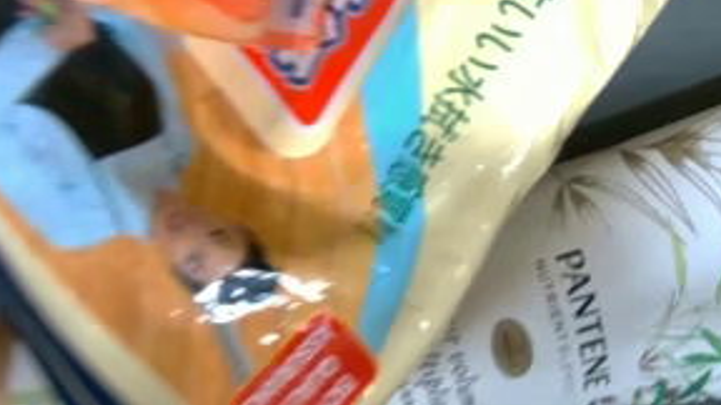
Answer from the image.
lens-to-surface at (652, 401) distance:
7.6 inches.
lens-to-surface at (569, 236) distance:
7.3 inches.
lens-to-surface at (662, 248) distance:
7.2 inches.
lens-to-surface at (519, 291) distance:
7.5 inches.
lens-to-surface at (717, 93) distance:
7.1 inches.
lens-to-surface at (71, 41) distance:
6.3 inches.
